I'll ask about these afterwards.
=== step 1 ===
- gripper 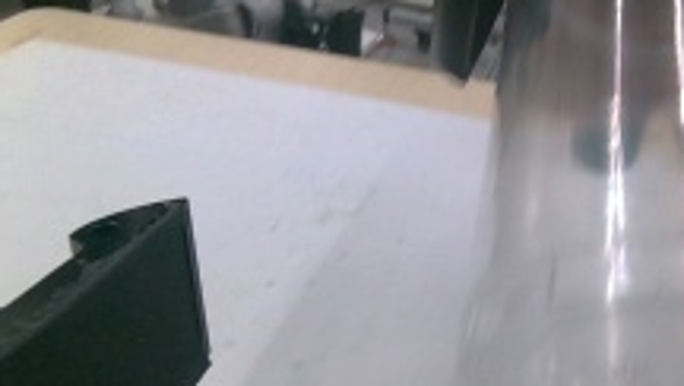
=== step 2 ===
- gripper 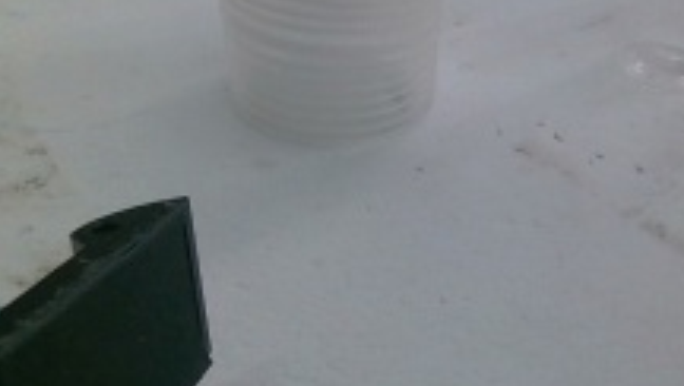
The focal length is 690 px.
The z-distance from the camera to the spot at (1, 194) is 0.20 m.
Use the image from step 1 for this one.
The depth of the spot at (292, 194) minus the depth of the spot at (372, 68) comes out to -0.21 m.
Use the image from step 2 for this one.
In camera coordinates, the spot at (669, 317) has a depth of 0.17 m.
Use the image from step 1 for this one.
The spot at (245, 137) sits 0.47 m from the camera.
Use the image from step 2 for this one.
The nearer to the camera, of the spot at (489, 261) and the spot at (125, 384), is the spot at (125, 384).
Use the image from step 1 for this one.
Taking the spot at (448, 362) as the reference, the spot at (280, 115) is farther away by 0.20 m.
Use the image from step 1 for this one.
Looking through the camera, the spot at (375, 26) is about 2.28 m away.
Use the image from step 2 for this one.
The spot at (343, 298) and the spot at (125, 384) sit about 0.09 m from each other.
